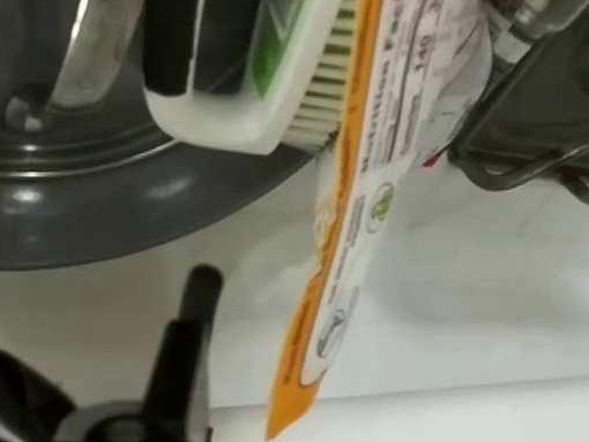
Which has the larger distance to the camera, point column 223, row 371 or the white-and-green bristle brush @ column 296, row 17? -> point column 223, row 371
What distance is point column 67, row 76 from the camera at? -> approx. 220 mm
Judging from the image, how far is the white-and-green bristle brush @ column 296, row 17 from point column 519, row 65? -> approx. 223 mm
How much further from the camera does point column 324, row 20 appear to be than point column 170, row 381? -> approx. 105 mm
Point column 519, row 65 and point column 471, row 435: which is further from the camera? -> point column 519, row 65
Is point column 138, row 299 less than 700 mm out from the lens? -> yes
